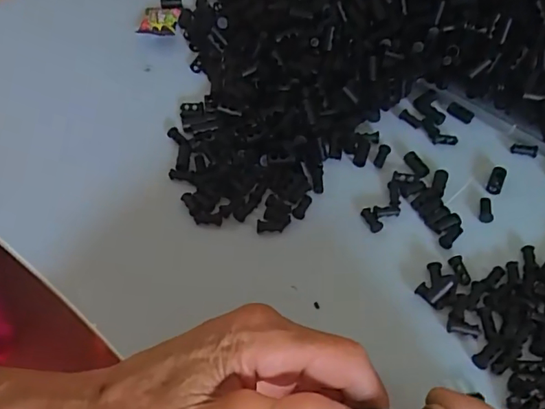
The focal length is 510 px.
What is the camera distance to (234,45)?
1.299 feet

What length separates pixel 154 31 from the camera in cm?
41.4

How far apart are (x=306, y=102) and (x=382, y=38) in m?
0.077

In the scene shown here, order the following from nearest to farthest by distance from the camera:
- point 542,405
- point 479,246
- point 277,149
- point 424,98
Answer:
1. point 542,405
2. point 479,246
3. point 277,149
4. point 424,98

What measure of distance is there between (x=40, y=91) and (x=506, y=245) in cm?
43.6

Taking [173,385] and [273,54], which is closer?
[173,385]

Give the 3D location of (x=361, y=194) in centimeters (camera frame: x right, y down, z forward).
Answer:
(5.6, -0.6, 32.4)

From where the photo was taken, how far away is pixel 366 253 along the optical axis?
0.990 ft

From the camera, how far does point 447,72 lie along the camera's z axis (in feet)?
1.194

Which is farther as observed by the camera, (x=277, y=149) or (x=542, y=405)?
(x=277, y=149)

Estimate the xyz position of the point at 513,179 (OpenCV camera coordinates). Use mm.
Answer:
(157, -16, 327)

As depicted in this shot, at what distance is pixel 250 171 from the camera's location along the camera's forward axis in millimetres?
329

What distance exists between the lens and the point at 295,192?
1.048ft

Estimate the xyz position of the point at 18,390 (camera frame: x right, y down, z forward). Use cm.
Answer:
(-11.2, 8.2, 23.1)

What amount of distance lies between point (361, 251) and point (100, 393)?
161 mm

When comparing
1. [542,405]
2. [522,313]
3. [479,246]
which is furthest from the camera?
[479,246]

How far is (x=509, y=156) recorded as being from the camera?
340mm

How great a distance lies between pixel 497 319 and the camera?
269 mm

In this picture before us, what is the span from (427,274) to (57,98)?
1.252ft

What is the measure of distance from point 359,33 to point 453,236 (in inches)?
6.49

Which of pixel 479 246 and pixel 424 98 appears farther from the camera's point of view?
pixel 424 98

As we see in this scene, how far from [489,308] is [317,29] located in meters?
0.226

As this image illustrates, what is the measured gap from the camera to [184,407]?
0.191m
